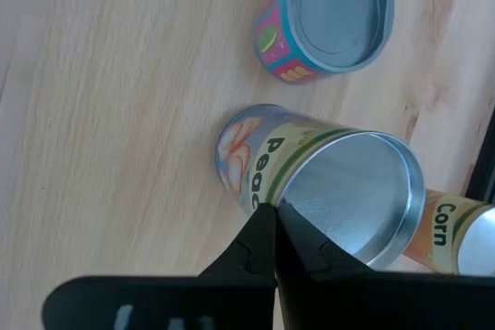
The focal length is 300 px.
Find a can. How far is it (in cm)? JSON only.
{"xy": [334, 169], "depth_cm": 12.3}
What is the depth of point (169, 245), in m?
0.242
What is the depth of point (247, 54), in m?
0.234
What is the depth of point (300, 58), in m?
0.170
